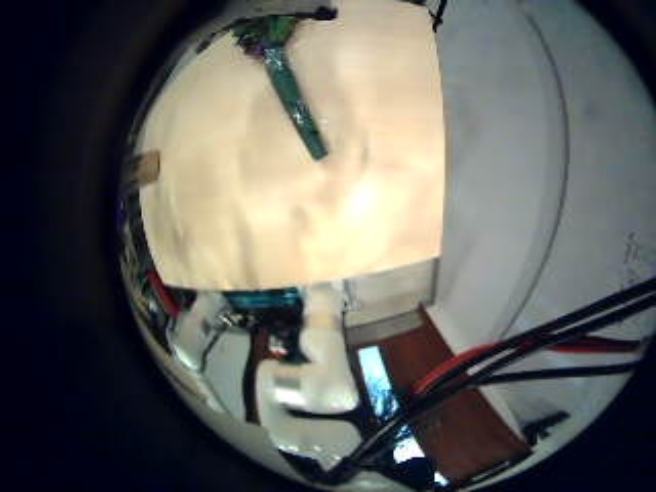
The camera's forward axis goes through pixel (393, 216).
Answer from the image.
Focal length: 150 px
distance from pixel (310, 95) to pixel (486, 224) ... 89.8 centimeters
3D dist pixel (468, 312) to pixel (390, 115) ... 131.2 centimeters
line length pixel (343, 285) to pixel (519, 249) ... 76.6 centimeters
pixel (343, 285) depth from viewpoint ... 40.5 centimeters
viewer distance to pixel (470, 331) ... 96.4 centimeters
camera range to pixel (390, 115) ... 28.2 centimeters
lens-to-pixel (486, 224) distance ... 75.5 centimeters
